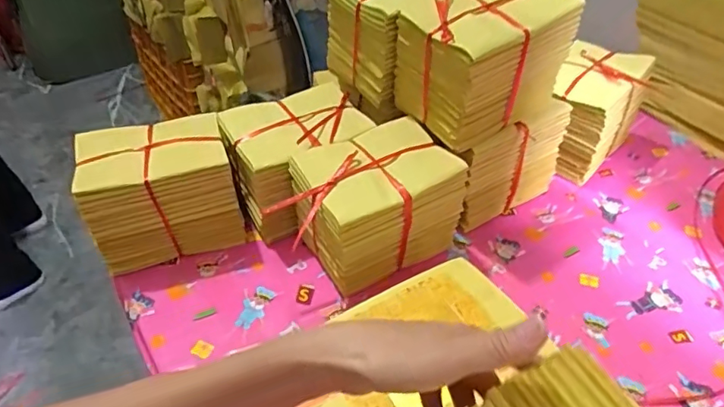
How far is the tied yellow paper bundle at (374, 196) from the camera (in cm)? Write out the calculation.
Edge pixels: (301, 238), (463, 160)
Actual size ≈ 21.1 cm
Apparent size = √((463 - 301)² + (238 - 160)²) = 180 px
Focal length ≈ 530 px
Depth = focal length · actual size / apparent size = 530 · 21.1 / 180 = 62.1 cm
